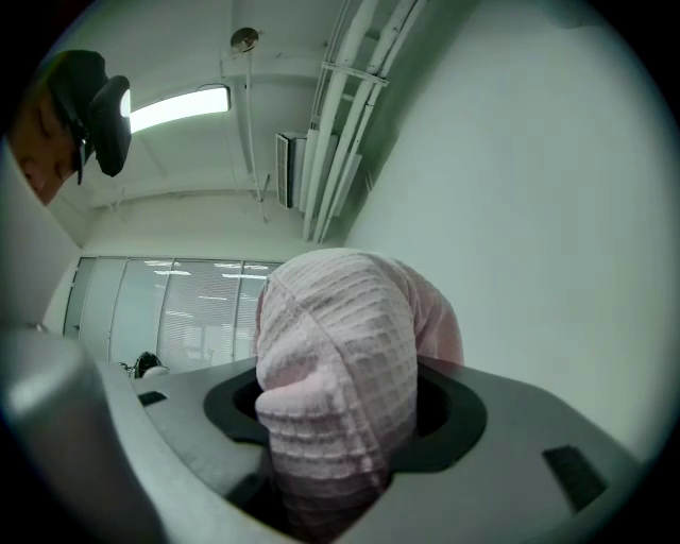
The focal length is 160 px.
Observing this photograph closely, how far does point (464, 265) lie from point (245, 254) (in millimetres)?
2334

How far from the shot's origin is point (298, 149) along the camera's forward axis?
3.996 feet

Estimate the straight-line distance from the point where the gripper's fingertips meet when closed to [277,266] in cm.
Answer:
216.0

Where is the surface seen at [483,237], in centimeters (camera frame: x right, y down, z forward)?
(51.4, -12.8, 46.2)

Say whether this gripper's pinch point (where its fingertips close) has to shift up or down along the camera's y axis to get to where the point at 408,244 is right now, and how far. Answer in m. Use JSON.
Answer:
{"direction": "up", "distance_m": 0.218}

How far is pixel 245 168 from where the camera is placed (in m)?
1.81

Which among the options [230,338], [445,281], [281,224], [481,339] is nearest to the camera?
[481,339]

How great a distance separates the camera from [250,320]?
175.5 cm

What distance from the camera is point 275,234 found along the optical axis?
87.43 inches

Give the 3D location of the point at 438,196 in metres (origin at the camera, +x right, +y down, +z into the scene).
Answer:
(0.467, -0.373, 0.667)

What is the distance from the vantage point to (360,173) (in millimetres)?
1702

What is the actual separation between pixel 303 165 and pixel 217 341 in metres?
2.21

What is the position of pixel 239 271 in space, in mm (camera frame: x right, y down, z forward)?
(-1361, -16, 1918)

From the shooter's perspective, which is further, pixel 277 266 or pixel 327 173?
pixel 277 266

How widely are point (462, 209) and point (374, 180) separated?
1.04m

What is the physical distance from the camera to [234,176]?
62.39 inches

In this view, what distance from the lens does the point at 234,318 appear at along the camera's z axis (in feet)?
5.64

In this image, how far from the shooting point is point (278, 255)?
2.13 metres

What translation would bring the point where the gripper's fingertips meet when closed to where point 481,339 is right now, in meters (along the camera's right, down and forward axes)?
(0.511, 0.188, 0.337)

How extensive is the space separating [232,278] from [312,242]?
48.50 inches

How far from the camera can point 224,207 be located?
213.9cm

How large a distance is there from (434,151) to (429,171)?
0.12 meters

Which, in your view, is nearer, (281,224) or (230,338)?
(230,338)

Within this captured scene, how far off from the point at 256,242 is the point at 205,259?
766 mm

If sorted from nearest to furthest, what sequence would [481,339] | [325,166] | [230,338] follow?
[481,339]
[325,166]
[230,338]

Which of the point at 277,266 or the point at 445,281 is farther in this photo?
the point at 277,266

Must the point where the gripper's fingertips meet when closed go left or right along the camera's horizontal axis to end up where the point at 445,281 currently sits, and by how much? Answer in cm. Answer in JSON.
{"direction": "right", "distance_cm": 46.5}
